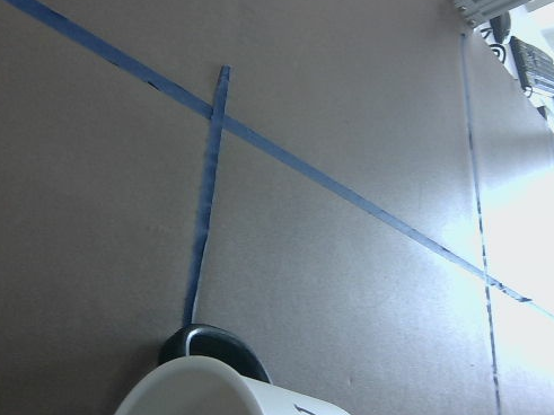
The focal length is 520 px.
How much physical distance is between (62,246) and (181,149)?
0.089 meters

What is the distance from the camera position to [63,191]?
0.233m

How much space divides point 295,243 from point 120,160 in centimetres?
13.4

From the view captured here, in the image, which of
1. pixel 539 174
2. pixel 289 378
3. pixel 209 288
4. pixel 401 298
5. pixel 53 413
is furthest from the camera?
pixel 539 174

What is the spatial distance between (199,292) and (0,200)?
10.8 cm

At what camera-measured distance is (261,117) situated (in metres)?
0.349

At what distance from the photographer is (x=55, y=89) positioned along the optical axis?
0.240 meters

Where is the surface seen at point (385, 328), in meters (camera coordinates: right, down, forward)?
(0.083, 0.093, 0.403)

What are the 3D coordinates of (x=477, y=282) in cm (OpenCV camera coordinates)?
(21.3, 7.9, 55.9)

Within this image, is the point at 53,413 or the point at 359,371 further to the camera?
the point at 359,371

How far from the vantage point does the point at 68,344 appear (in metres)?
0.219

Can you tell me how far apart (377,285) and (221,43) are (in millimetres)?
215

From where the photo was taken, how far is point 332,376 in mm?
343

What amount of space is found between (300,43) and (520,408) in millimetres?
453

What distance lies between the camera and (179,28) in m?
0.310

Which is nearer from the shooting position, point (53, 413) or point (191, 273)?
point (53, 413)

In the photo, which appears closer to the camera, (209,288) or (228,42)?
(209,288)

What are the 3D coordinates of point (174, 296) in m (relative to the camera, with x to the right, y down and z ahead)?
(-0.052, 0.045, 0.265)

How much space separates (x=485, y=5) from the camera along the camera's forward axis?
2.298ft

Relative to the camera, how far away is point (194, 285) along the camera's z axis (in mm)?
276

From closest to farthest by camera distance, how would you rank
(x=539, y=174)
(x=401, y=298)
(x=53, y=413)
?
(x=53, y=413) < (x=401, y=298) < (x=539, y=174)

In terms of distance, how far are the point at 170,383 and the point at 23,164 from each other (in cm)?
11.1

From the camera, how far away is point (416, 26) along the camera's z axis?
598 mm
